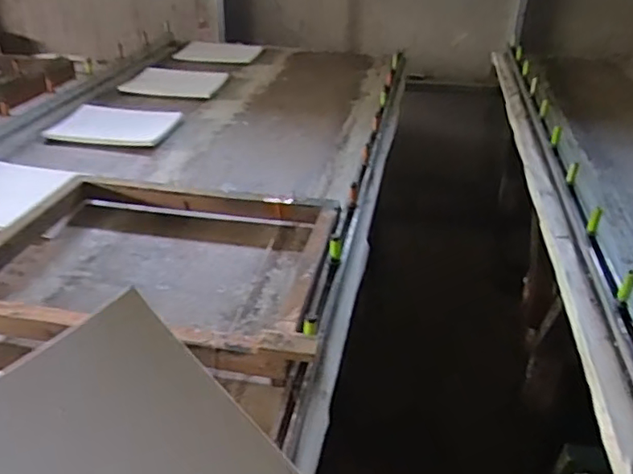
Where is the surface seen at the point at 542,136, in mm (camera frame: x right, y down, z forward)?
(503, -225, 1290)

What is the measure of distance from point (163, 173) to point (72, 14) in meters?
1.803

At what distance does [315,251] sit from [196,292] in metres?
0.186

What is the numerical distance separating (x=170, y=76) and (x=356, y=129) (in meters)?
0.655

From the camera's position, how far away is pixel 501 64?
1.871 metres

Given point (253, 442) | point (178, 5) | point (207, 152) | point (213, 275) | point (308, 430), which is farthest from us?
point (178, 5)

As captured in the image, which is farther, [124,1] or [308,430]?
[124,1]

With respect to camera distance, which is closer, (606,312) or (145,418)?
(145,418)

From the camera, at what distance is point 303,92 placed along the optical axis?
1.640 metres

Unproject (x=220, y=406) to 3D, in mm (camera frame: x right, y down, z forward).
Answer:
(-63, 112, 377)

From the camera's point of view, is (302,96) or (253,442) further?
(302,96)

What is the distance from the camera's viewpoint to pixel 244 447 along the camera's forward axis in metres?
0.366

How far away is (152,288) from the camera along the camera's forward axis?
84.8cm

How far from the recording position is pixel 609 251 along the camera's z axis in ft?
3.005

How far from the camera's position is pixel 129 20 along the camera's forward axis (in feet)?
8.302

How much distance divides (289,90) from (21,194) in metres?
0.818

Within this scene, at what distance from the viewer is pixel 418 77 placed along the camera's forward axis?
98.16 inches

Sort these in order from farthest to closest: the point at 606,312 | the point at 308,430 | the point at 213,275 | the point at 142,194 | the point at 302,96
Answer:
the point at 302,96
the point at 142,194
the point at 213,275
the point at 606,312
the point at 308,430

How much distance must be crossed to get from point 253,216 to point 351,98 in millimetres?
745

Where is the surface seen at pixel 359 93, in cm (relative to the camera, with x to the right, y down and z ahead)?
(12.4, -41.4, 165.7)

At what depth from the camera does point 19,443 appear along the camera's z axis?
340 millimetres

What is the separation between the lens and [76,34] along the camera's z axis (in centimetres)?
259.6

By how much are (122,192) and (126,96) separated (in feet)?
2.125
